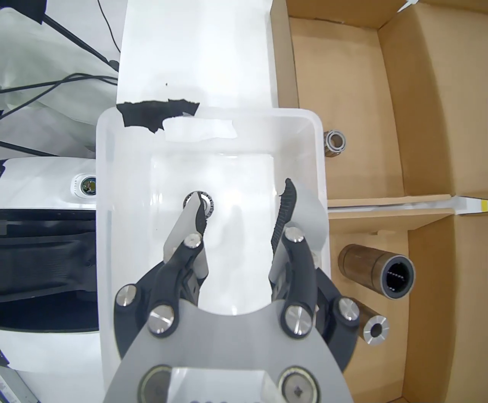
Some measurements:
How far should the jaws open to grab the dark tube at (x=374, y=272)?
a) 1.3 cm
b) 2.5 cm
c) 8.9 cm
d) 4.7 cm

d

How far is the small silver sleeve at (x=374, y=328) from where the picture was taken?
a) 20.4 cm
b) 40.2 cm

a

Depth to the dark tube at (x=374, y=272), please.
a) 38.4 cm
b) 19.2 cm

b

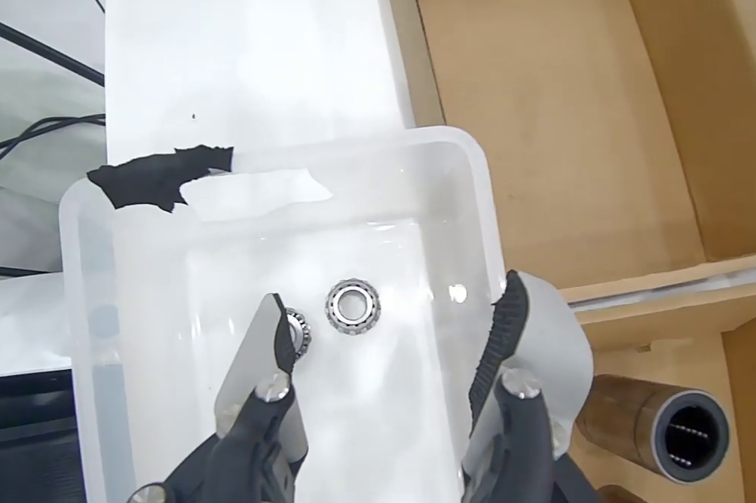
How far should the jaws open to grab the ribbed steel roller bearing at (x=353, y=306)?
a) 3.6 cm
b) 7.8 cm

a

How far is the ribbed steel roller bearing at (x=353, y=306) from where the picture was taken?
a) 11.7 cm
b) 17.0 cm
c) 24.8 cm
d) 36.0 cm

c

